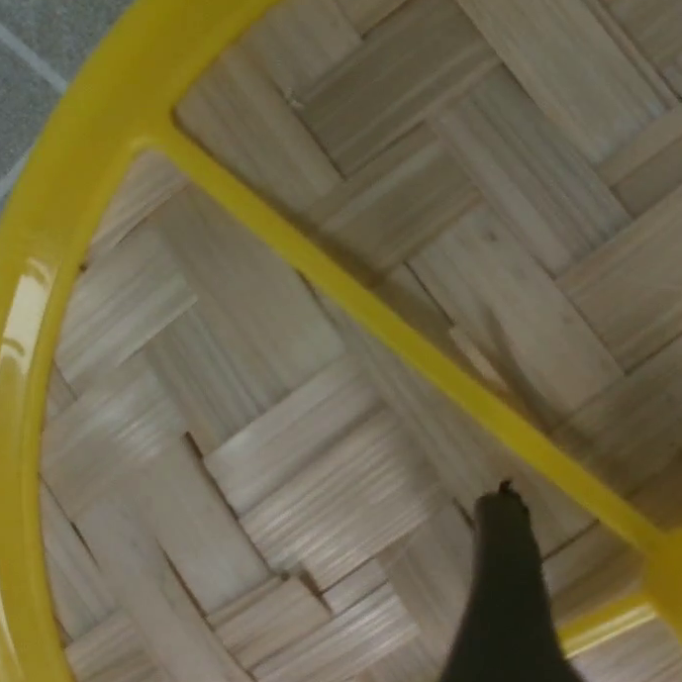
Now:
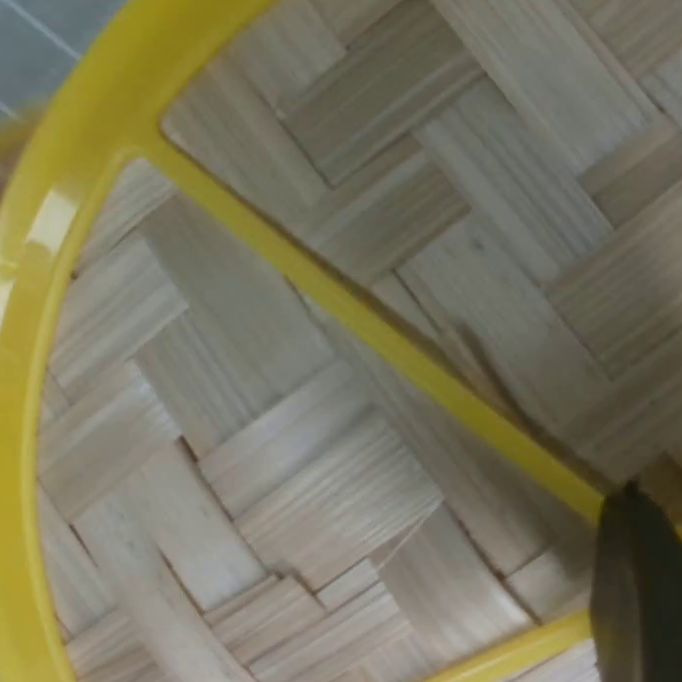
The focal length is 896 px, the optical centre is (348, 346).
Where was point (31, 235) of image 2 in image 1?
moved
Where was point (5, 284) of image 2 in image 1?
moved
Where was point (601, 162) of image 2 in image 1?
moved
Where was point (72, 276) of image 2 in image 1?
moved
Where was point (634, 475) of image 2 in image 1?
moved
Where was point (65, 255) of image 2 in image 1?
moved
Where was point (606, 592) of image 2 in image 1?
on the gripper
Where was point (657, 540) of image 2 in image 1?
on the gripper
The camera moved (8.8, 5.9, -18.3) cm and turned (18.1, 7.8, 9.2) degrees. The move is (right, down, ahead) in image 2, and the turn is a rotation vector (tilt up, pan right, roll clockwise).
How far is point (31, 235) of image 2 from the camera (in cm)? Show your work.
In image 1: it moved, so can't triangulate
Depth by eye ≈ 14.8 cm
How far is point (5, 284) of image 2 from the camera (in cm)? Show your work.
In image 1: it moved, so can't triangulate
Depth by eye ≈ 14.8 cm
